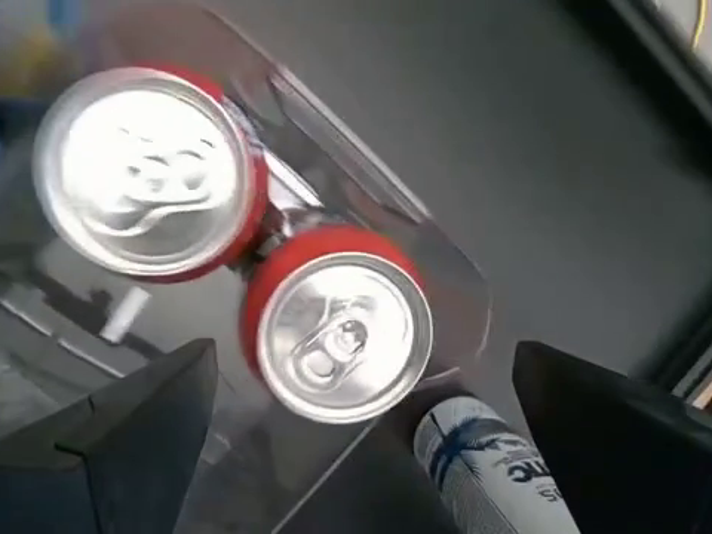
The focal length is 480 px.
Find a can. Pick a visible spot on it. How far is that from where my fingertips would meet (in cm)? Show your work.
Where the fingertips would meet: at (367, 351), depth: about 10.9 cm
Can: at (152, 172), depth: about 13.0 cm
Ahead = object depth - fingertip depth = 13.0 - 10.9 = 2.1 cm
Right of the fingertips: about -5.7 cm
Down from the fingertips: about -4.5 cm
Straight-line distance = sqrt(ahead^2 + right^2 + down^2) = sqrt(2.1^2 + (-5.7)^2 + (-4.5)^2) = 7.6 cm
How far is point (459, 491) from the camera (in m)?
0.24
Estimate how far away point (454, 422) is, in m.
0.28
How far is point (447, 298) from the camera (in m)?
0.29
